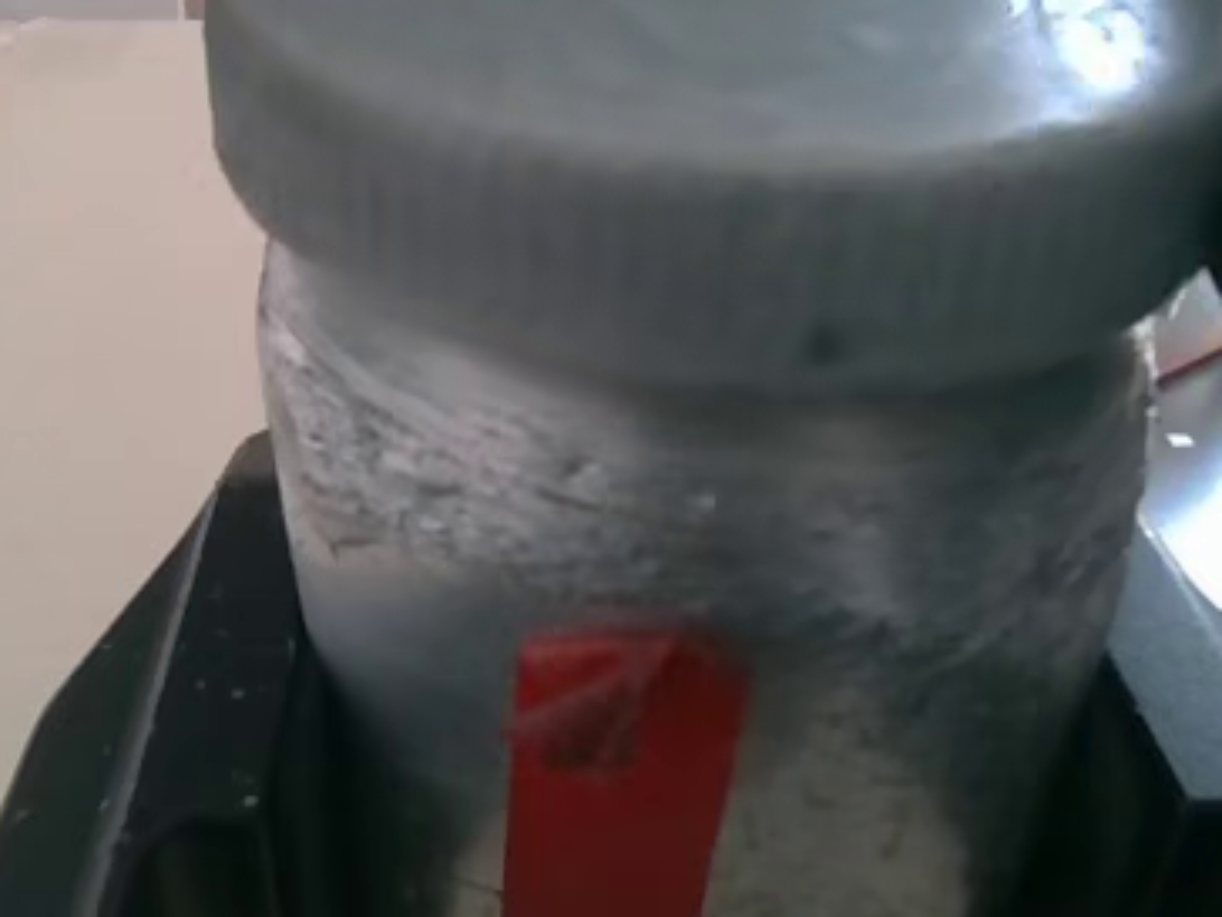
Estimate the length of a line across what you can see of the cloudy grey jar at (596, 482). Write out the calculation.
True span ~ 4.0 cm
Edges: (280, 467), (1132, 509)
Apparent span = sqrt((1132 - 280)**2 + (509 - 467)**2) = 853 px
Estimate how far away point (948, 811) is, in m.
0.062
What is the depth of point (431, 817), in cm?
6.5
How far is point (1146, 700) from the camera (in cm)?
6.3
